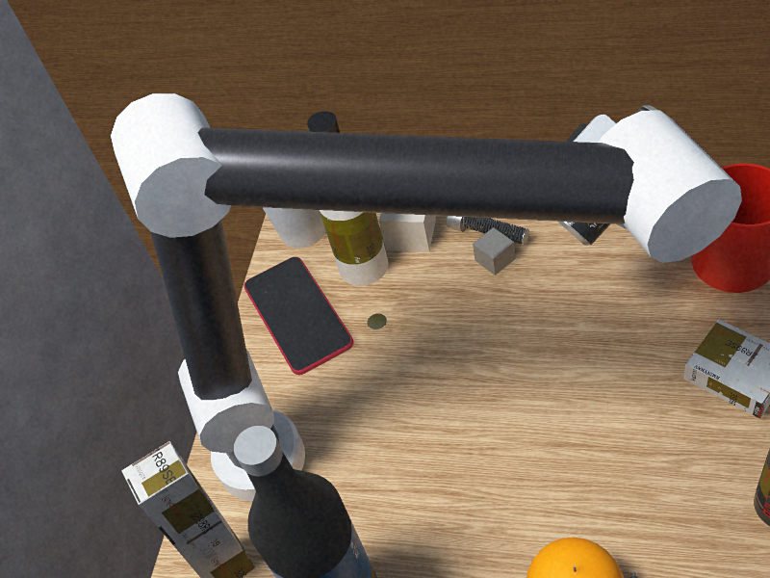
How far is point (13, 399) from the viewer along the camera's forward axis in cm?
107.3

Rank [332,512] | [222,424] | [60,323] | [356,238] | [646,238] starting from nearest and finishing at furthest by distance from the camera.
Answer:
[646,238], [332,512], [222,424], [356,238], [60,323]

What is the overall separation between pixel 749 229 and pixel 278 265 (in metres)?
0.531

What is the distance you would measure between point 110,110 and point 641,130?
8.314ft

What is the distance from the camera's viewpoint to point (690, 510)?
0.873 meters

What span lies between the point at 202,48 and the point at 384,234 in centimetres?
211.6

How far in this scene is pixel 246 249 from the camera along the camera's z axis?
2.440 meters

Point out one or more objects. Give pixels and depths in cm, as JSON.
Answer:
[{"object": "bottle", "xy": [297, 515], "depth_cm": 68.9}, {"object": "mug", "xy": [740, 243], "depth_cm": 95.0}]

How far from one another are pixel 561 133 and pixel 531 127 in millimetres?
84

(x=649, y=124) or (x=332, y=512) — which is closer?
(x=649, y=124)

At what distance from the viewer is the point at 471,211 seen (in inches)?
25.01

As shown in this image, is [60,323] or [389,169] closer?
[389,169]

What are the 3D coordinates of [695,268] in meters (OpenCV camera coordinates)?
(0.341, -0.023, 1.033)

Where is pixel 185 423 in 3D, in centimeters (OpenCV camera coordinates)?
(-32.3, 21.7, 151.8)

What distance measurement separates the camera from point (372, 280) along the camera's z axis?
1.100 meters

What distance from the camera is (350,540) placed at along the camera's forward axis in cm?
75.0

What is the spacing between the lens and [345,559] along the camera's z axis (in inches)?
29.36

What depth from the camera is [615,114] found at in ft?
8.277
